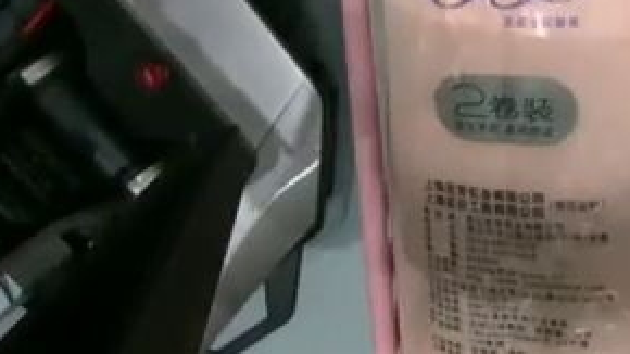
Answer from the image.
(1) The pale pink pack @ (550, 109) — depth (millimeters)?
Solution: Somewhere near 122 millimeters.
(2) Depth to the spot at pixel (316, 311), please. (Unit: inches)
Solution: Close to 38.8 inches.
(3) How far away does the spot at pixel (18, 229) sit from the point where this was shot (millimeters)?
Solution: Somewhere near 748 millimeters.
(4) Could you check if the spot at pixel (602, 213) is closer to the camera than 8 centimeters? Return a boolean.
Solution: False
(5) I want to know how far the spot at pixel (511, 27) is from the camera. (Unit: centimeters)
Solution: Close to 11.9 centimeters.
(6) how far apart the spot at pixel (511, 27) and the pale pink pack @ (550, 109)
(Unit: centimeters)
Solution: Roughly 1.6 centimeters in a straight line.
